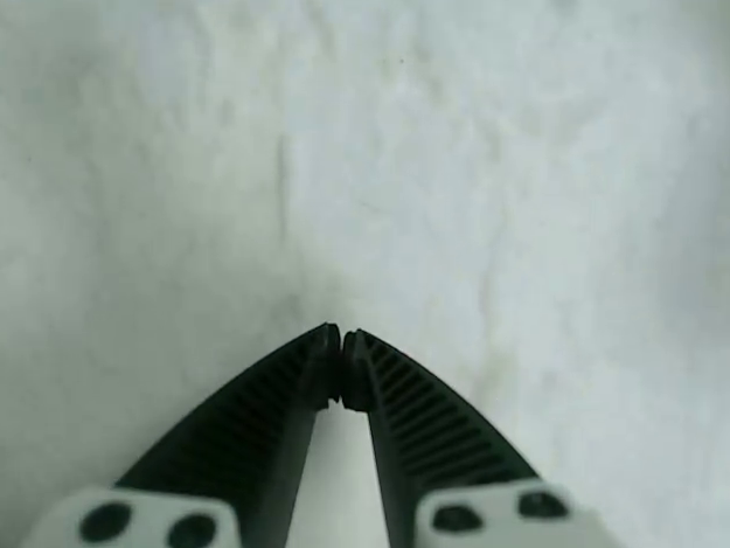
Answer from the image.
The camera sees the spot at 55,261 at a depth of 0.137 meters.
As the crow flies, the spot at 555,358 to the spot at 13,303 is 0.140 meters.
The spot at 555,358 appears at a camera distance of 0.135 meters.
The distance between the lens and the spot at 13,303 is 0.136 meters.
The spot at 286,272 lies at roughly 0.137 meters from the camera.
